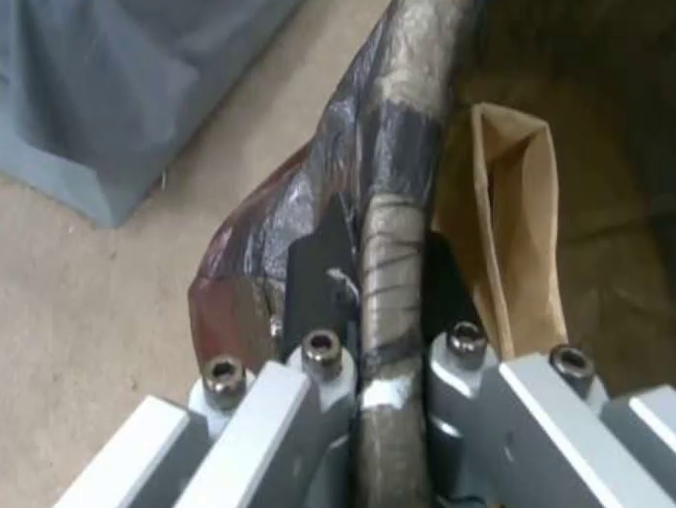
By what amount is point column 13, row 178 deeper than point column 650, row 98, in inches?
16.4 inches
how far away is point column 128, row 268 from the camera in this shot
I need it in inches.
21.5 inches
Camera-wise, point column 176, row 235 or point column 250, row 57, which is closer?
Point column 176, row 235
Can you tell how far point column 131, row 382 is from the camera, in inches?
18.6 inches
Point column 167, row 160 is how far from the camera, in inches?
24.0 inches
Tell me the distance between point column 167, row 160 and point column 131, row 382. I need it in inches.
9.3 inches
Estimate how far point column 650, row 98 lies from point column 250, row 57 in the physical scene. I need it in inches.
24.3 inches
